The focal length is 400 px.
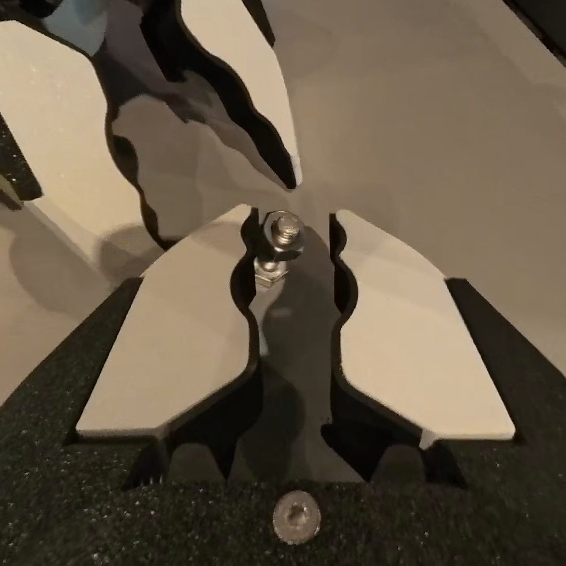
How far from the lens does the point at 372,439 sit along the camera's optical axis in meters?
0.073

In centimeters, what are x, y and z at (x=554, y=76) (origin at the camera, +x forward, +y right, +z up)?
(29.6, 21.7, 16.6)

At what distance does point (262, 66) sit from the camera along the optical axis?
143mm

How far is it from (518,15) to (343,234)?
0.376m

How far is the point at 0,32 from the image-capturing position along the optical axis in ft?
0.299

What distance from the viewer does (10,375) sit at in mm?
133

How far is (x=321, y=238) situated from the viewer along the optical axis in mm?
182

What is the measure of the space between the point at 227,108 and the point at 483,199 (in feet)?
0.505

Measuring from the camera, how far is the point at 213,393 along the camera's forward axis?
70mm

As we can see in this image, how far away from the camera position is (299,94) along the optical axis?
0.701ft

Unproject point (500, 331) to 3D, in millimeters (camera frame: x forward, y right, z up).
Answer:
(79, 44, -9)

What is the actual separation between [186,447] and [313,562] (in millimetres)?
24

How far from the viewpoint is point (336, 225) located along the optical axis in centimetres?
11.7

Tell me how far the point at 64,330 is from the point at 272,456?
83 mm

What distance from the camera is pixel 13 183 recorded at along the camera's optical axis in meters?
0.100

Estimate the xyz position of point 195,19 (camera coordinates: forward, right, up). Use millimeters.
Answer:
(123, -28, 86)

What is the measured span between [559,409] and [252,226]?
0.280 ft
